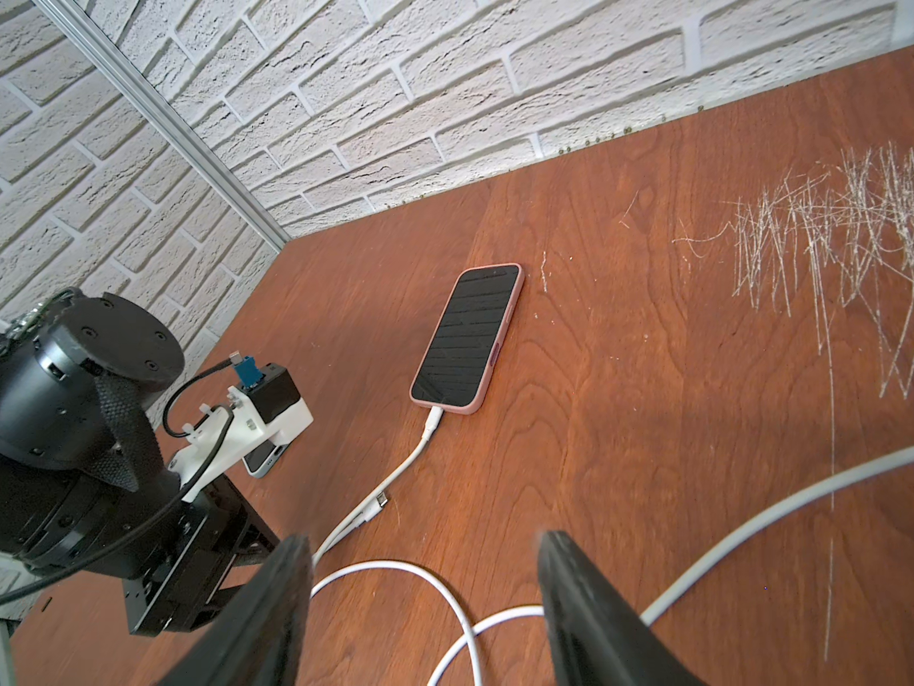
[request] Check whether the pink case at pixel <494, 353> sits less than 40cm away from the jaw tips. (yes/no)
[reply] yes
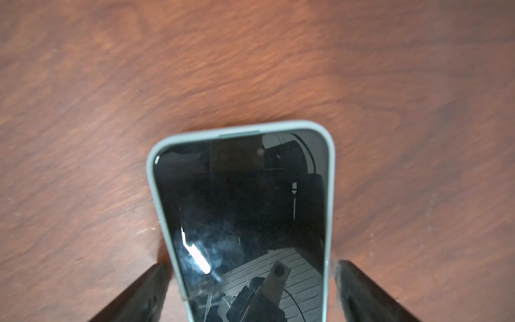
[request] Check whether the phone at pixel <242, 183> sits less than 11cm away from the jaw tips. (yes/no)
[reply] yes
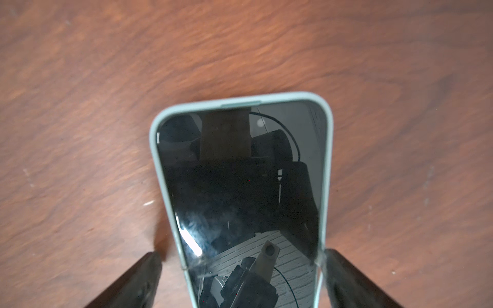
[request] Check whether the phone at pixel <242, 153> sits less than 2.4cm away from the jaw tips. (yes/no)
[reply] no
